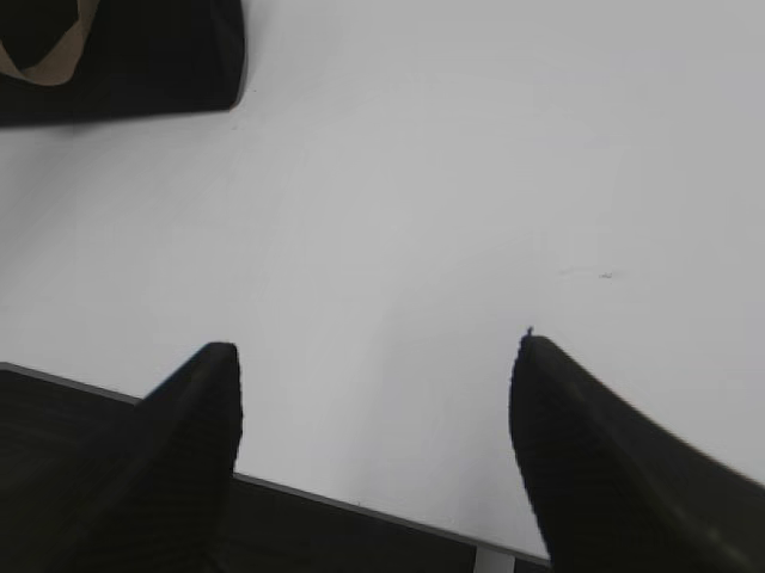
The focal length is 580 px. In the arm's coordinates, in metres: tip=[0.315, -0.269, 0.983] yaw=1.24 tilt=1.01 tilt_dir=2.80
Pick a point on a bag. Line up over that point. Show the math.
Bag: pixel (130, 55)
Spot straight below the gripper: (363, 545)
Offset right in the image ≈ -0.163 m
Offset up in the image ≈ 0.305 m
Image right, in the arm's axes = (cos(yaw), sin(yaw)) = (cos(1.24), sin(1.24)) = (0.325, 0.946)
Image up, in the arm's axes = (-sin(yaw), cos(yaw)) = (-0.946, 0.325)
Move = offset right × image right + offset up × image up = -0.163 × (0.325, 0.946) + 0.305 × (-0.946, 0.325) = (-0.342, -0.055) m
Target = tip + move = (0.315, -0.269) + (-0.342, -0.055) = (-0.027, -0.324) m
Length of the move = √((-0.342)² + (-0.055)²) = 0.346 m
Lined up already (within 0.02 m)? 0.346 ≥ 0.02, so no
